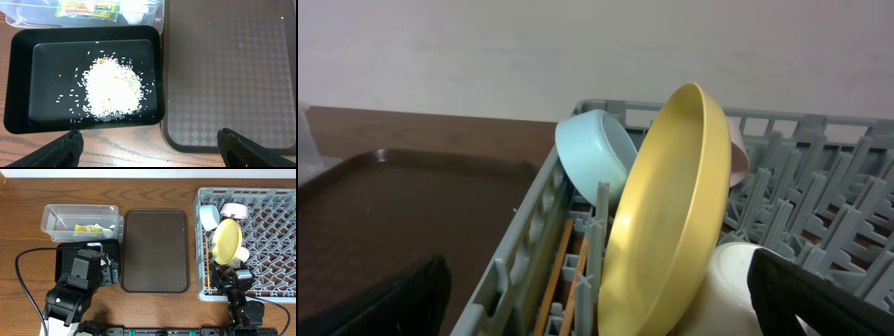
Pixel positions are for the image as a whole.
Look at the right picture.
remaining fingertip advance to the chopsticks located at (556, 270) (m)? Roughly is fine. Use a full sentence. The forward distance from the fingertips along the gripper's axis to the chopsticks located at (556, 270) is 0.14 meters.
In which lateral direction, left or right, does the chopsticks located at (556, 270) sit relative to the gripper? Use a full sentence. In the photo, the chopsticks located at (556, 270) is found to the left of the gripper.
